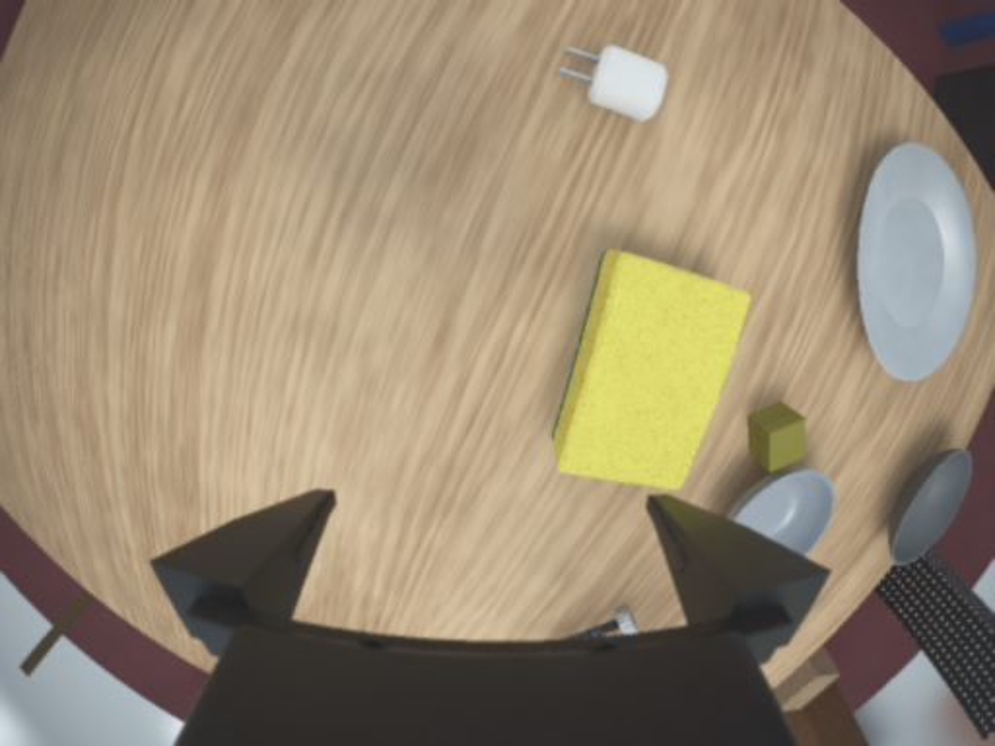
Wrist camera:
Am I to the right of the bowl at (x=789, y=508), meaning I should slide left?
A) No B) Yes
A
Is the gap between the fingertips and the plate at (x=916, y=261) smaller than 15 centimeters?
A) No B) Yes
A
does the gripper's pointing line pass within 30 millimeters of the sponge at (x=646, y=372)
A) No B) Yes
A
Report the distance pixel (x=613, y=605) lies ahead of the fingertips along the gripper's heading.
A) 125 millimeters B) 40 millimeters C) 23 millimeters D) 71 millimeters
A
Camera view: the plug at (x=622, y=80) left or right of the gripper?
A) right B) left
A
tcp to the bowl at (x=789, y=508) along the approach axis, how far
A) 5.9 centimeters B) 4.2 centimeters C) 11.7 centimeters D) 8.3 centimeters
C
